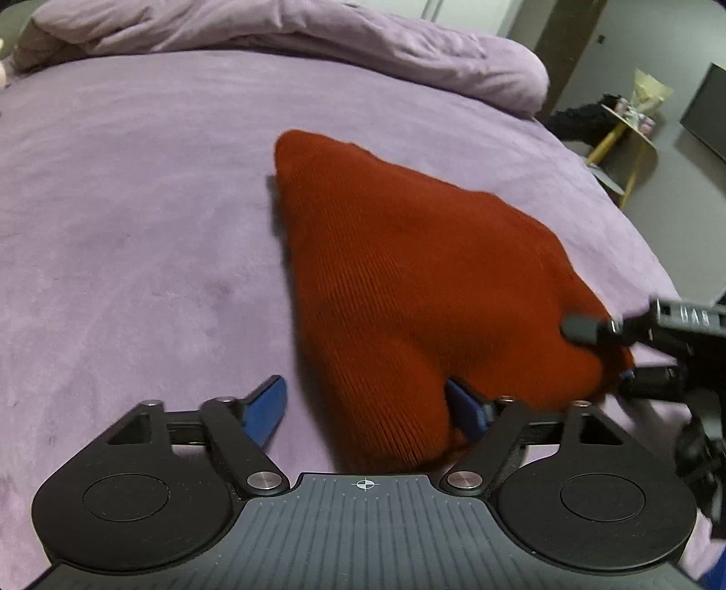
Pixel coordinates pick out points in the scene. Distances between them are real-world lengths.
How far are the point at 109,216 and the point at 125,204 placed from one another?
0.02 m

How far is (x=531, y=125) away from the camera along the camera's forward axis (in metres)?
0.75

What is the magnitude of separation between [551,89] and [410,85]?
2974mm

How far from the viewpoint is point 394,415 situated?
118 millimetres

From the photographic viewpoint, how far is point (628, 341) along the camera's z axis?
15.8cm

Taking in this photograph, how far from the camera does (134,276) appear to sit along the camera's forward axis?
17.1 centimetres

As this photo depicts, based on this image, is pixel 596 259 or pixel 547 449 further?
pixel 596 259

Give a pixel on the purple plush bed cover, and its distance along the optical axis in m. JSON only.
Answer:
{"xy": [135, 204], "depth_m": 0.211}

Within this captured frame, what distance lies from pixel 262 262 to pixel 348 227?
6.8cm

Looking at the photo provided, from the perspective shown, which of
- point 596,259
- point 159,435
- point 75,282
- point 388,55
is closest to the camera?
point 159,435

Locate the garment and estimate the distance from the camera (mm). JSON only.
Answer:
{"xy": [408, 282], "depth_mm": 147}

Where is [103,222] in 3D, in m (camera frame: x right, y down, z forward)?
(-0.192, -0.058, 0.191)

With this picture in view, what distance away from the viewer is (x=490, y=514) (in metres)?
0.05

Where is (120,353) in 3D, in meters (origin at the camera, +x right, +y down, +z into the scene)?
(-0.124, 0.027, 0.139)

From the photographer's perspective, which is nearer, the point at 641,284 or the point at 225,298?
the point at 225,298

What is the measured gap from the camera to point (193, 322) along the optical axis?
164 mm

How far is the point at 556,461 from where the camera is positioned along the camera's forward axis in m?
0.06

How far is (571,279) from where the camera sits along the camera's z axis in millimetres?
209

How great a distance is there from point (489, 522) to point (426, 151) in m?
0.42
